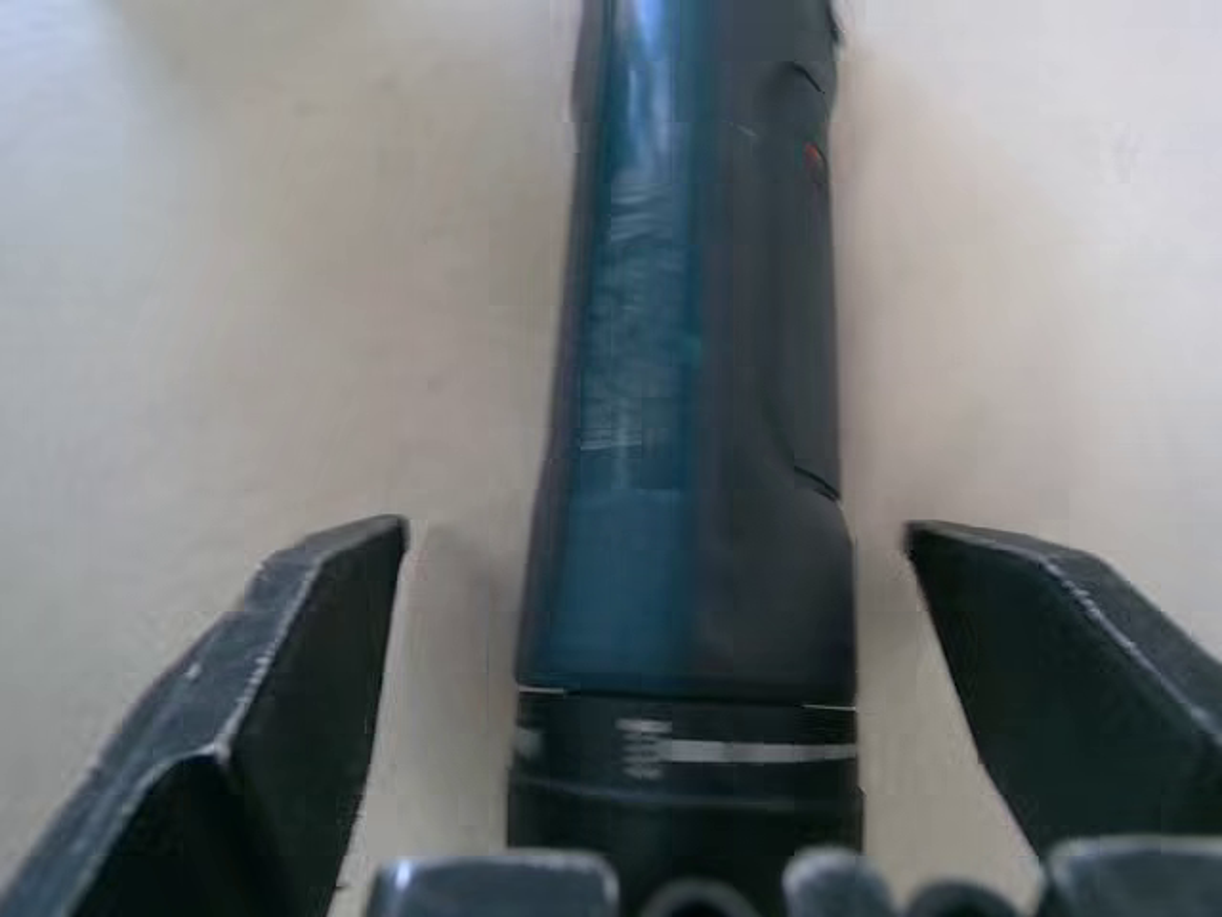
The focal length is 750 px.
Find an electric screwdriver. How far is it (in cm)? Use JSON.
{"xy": [686, 442], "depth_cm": 7.9}
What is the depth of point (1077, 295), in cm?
11.9
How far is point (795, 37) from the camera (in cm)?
10.2
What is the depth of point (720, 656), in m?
0.073
